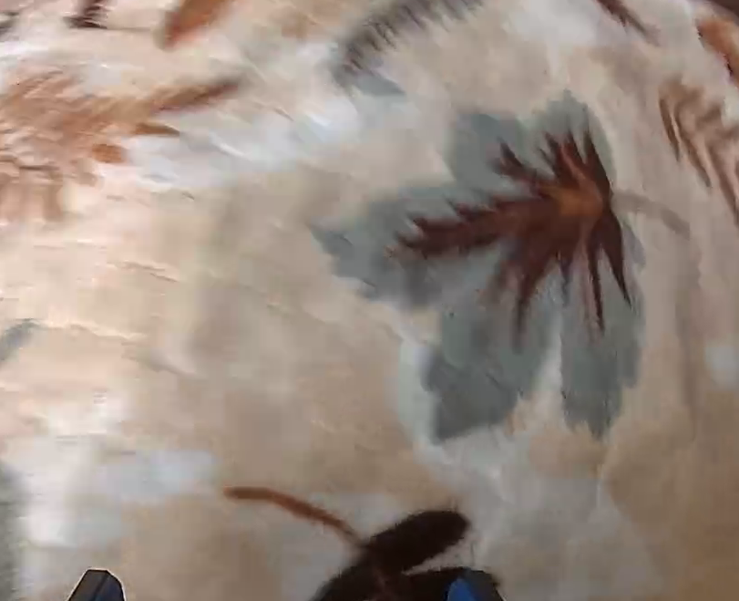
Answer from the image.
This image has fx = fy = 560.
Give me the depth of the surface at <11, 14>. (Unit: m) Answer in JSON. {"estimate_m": 0.354}
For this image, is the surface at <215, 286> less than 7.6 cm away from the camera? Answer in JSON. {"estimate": false}
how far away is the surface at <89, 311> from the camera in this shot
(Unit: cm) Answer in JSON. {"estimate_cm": 16.9}
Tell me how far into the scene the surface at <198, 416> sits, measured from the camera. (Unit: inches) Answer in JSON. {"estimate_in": 5.9}
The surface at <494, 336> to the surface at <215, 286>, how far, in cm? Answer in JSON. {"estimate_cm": 8.9}
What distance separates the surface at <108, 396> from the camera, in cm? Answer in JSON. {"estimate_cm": 15.1}
